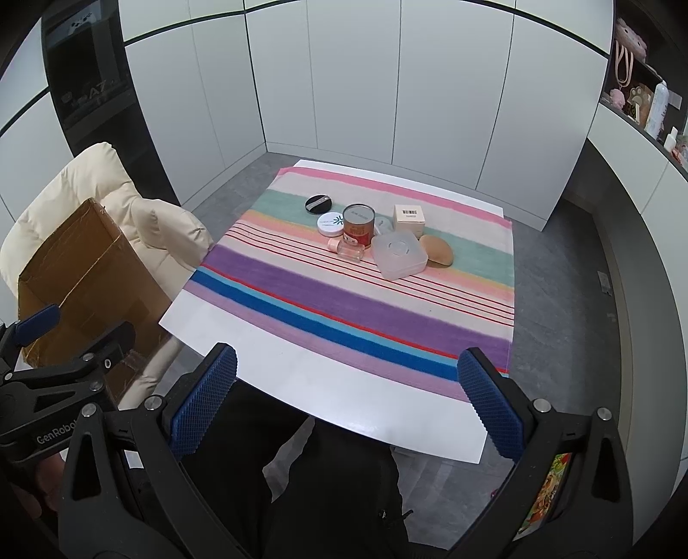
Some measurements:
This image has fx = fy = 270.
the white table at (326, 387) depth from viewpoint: 32.7 centimetres
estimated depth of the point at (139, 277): 32.3 centimetres
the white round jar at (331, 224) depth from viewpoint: 49.0 centimetres
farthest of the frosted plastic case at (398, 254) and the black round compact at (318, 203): the black round compact
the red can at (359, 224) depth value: 42.5 centimetres
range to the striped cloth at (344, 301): 40.6 centimetres
